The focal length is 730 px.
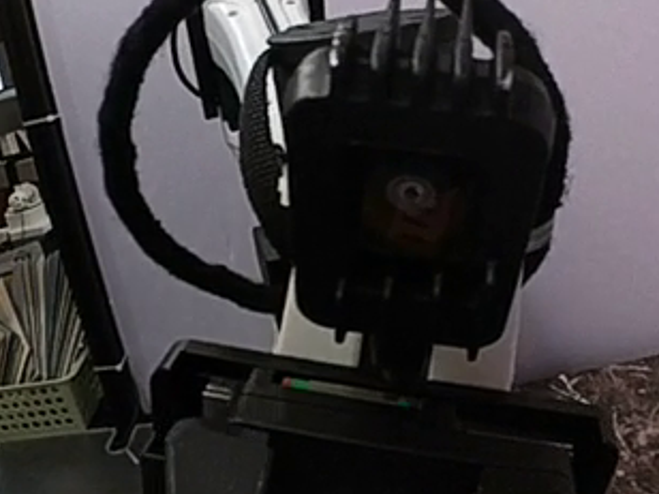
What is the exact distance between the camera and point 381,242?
0.383 ft

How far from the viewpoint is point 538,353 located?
79.1 cm

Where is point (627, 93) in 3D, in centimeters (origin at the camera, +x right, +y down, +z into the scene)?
(31.3, -16.1, 71.5)

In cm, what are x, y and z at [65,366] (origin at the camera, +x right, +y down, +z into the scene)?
(-30.4, 13.8, 80.0)

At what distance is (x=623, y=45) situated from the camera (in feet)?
2.30

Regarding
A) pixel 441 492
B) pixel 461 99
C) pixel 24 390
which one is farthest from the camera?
pixel 24 390

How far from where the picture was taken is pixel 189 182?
2.449 ft

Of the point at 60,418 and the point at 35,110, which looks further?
the point at 60,418

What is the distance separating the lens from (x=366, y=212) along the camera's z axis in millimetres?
112

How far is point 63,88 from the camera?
71.0 centimetres

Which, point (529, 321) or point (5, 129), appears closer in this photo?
point (529, 321)

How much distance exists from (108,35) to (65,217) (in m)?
0.19

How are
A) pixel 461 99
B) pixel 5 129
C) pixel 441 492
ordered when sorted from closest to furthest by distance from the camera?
pixel 461 99 < pixel 441 492 < pixel 5 129

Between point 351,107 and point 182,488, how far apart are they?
0.08 meters

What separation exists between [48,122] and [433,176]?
0.68 m

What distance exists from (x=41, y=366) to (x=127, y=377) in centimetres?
10.5

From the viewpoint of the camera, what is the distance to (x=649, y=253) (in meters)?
0.76

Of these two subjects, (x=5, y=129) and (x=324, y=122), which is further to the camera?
(x=5, y=129)

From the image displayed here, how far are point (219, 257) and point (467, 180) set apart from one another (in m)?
0.68

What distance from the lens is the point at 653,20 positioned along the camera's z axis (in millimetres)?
693

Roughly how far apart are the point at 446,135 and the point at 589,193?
2.290ft

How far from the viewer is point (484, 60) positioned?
0.314ft

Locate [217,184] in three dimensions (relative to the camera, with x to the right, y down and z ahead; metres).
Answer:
(-0.115, -0.064, 0.748)
